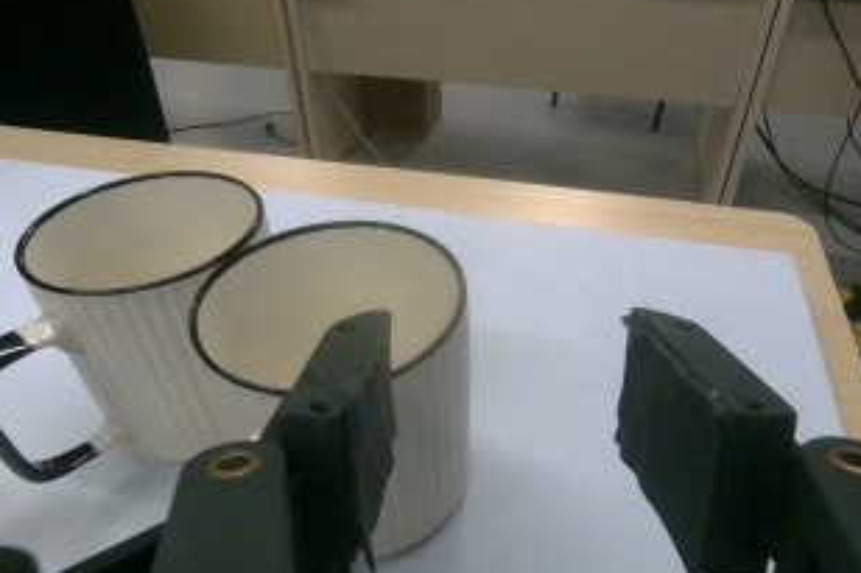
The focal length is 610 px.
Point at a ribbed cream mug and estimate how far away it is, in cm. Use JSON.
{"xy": [124, 247], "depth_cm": 25.9}
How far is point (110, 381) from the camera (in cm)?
22.1
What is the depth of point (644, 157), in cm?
202.0
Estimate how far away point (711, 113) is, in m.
1.86
